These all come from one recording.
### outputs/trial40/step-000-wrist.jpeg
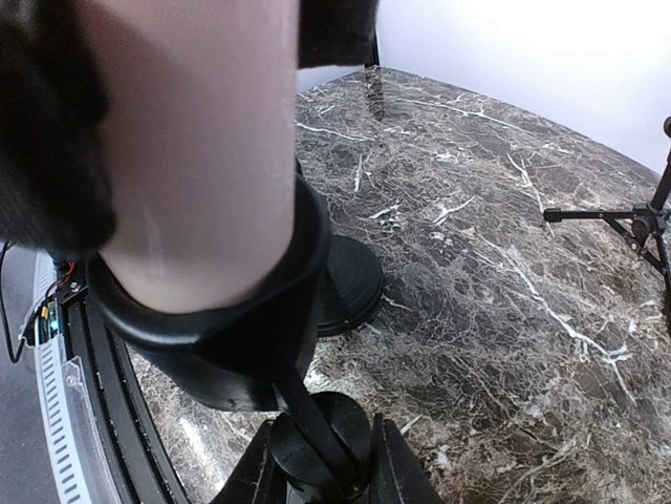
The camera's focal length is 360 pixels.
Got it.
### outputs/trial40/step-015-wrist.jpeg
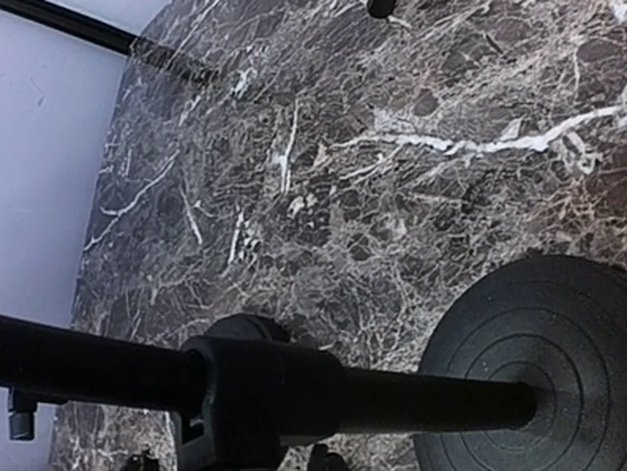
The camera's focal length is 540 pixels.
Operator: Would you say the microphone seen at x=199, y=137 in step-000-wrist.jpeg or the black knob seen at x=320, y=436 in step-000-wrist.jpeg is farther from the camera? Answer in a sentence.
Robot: Between the microphone seen at x=199, y=137 in step-000-wrist.jpeg and the black knob seen at x=320, y=436 in step-000-wrist.jpeg, the more distant from the lens is the black knob.
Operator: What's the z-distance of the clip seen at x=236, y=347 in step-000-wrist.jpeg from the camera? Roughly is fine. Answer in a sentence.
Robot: Seen from the camera, the clip seen at x=236, y=347 in step-000-wrist.jpeg lies at a depth of 2 inches.
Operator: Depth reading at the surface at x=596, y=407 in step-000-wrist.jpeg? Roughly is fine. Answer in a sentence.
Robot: Looking through the camera, the surface at x=596, y=407 in step-000-wrist.jpeg is about 8 inches away.
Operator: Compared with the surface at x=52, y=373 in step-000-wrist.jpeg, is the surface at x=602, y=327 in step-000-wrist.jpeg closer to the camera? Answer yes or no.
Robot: Yes
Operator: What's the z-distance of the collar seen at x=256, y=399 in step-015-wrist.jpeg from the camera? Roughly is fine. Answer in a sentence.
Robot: Along the camera's viewing axis, the collar seen at x=256, y=399 in step-015-wrist.jpeg is 4 inches out.
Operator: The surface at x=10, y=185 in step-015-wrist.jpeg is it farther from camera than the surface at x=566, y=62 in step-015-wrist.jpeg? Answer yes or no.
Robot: Yes
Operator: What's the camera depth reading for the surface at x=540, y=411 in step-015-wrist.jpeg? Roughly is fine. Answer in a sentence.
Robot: The picture puts the surface at x=540, y=411 in step-015-wrist.jpeg at a depth of 7 inches.
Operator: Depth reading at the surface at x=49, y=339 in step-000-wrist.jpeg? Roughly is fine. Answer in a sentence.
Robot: From the look of it, the surface at x=49, y=339 in step-000-wrist.jpeg is 13 inches from the camera.
